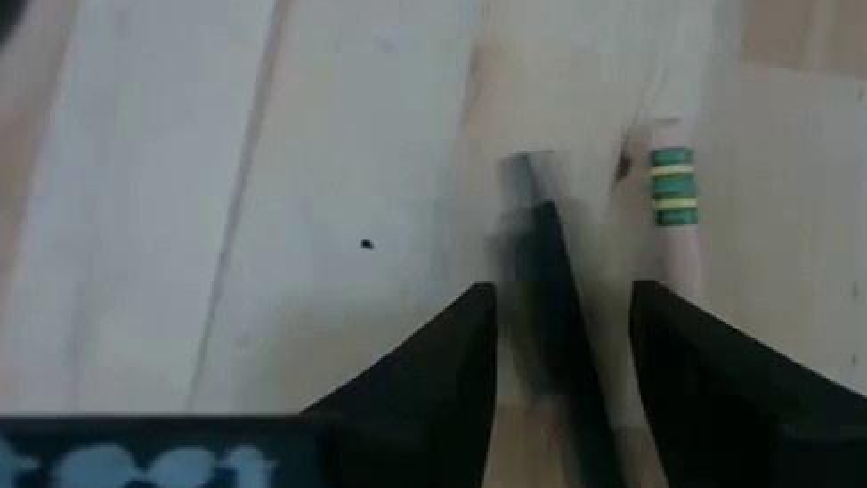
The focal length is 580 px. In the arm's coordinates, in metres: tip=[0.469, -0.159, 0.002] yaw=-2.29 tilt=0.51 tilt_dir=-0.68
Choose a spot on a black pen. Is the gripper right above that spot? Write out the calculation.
Black pen: at (559, 296)
Where the gripper would land: (569, 310)
Offset right in the picture ≈ -0.002 m
Offset up in the picture ≈ 0.002 m
Picture right, in the arm's axes = (cos(yaw), sin(yaw)) = (cos(-2.29), sin(-2.29)) = (-0.659, -0.752)
Picture up, in the arm's axes = (-sin(yaw), cos(yaw)) = (0.752, -0.659)
Move = offset right × picture right + offset up × picture up = -0.002 × (-0.659, -0.752) + 0.002 × (0.752, -0.659) = (0.003, 0.000) m
Target = tip + move = (0.469, -0.159) + (0.003, 0.000) = (0.472, -0.159) m
Length of the move = √(0.003² + 0.000²) = 0.003 m
Lined up (within 0.02 m)? 0.003 < 0.02, so yes
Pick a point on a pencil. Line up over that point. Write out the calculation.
Pencil: at (673, 218)
Where the gripper would land: (569, 310)
Offset right in the picture ≈ 0.020 m
Offset up in the picture ≈ 0.017 m
Picture right, in the arm's axes = (cos(yaw), sin(yaw)) = (cos(-2.29), sin(-2.29)) = (-0.659, -0.752)
Picture up, in the arm's axes = (-sin(yaw), cos(yaw)) = (0.752, -0.659)
Move = offset right × picture right + offset up × picture up = 0.020 × (-0.659, -0.752) + 0.017 × (0.752, -0.659) = (0.000, -0.026) m
Target = tip + move = (0.469, -0.159) + (0.000, -0.026) = (0.469, -0.185) m
Length of the move = √(0.000² + (-0.026)²) = 0.026 m
Lined up to begin with (within 0.02 m)? 0.026 ≥ 0.02, so no
